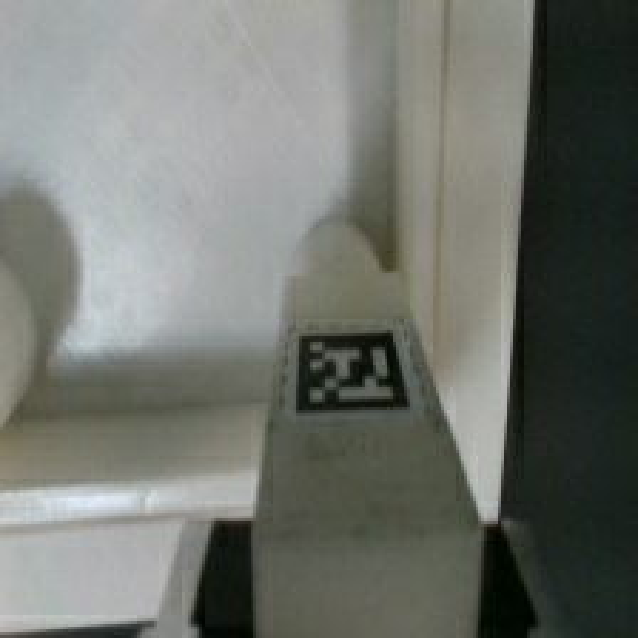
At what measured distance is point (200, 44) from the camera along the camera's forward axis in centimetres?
13.3

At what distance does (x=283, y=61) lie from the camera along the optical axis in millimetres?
134

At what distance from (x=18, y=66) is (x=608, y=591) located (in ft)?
0.768

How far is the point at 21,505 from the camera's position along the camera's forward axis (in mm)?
134

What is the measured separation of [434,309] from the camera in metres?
0.124

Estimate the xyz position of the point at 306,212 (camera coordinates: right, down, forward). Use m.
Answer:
(-0.006, -0.018, 0.144)

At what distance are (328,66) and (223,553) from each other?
8.9 centimetres

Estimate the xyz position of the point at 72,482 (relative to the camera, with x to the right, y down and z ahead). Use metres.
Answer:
(-0.075, 0.028, 0.134)

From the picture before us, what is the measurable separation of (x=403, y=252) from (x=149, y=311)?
8.3 centimetres

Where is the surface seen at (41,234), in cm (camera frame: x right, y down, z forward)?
(-8.9, -1.4, 14.2)

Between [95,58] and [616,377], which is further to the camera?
[616,377]

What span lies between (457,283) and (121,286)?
0.344 ft

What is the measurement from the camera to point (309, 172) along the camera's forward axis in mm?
141

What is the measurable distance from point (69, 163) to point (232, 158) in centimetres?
4.9

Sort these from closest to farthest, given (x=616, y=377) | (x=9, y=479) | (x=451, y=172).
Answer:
1. (x=451, y=172)
2. (x=9, y=479)
3. (x=616, y=377)

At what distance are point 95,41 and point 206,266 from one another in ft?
0.158

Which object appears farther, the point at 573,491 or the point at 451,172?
the point at 573,491

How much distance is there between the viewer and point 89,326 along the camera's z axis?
149mm

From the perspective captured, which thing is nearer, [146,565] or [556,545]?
[146,565]

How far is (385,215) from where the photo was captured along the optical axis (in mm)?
145

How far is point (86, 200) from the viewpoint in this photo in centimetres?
14.1

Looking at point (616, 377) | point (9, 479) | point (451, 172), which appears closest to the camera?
point (451, 172)

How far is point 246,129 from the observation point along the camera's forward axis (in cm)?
13.8
